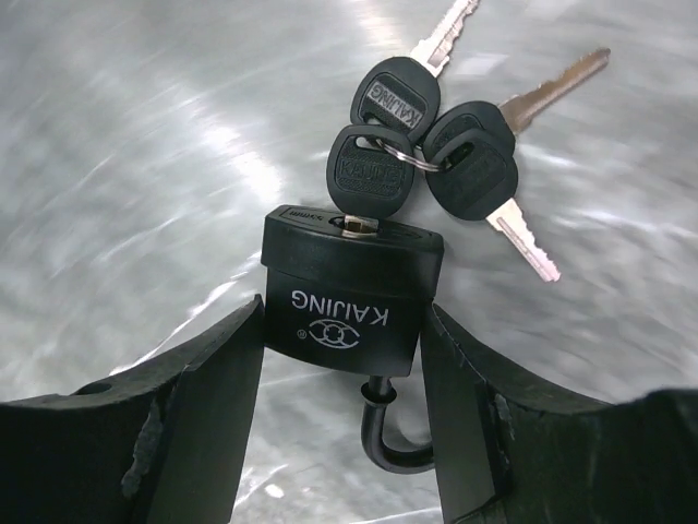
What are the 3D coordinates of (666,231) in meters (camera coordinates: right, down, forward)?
(0.105, -0.009, 0.143)

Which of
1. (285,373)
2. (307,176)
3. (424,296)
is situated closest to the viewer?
(424,296)

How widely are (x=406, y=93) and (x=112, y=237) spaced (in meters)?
0.127

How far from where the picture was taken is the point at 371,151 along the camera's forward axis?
13.4cm

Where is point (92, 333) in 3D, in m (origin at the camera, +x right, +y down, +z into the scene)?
(-0.115, 0.032, 0.185)

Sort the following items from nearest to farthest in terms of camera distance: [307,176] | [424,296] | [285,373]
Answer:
[424,296]
[307,176]
[285,373]

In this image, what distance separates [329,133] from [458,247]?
2.38 inches

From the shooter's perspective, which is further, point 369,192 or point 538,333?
point 538,333

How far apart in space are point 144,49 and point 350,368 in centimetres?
13.1

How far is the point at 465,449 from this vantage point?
3.45 inches

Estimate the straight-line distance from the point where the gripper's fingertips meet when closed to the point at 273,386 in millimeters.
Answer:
56

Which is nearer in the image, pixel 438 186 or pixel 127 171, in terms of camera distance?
pixel 438 186

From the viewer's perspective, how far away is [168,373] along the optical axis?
0.085 metres

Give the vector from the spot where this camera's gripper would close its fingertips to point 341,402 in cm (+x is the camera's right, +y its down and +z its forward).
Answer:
(-0.1, 4.1, 2.9)

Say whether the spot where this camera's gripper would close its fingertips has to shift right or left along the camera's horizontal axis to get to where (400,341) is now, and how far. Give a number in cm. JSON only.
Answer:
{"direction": "right", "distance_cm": 1.9}

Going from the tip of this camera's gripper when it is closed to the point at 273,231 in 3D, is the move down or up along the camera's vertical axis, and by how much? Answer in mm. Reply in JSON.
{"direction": "up", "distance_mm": 27}

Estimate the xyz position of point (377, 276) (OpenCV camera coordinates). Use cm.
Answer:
(0.6, 0.5, 12.7)

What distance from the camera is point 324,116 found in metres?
0.147

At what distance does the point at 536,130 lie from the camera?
140mm

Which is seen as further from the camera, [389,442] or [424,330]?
[389,442]

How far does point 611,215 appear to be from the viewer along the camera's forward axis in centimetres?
14.4

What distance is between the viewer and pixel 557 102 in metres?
0.137

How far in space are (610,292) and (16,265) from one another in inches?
9.34

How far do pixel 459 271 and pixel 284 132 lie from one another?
3.15 inches

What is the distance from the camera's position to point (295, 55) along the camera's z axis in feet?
0.470

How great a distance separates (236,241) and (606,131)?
134mm

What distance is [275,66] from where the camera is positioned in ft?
0.476
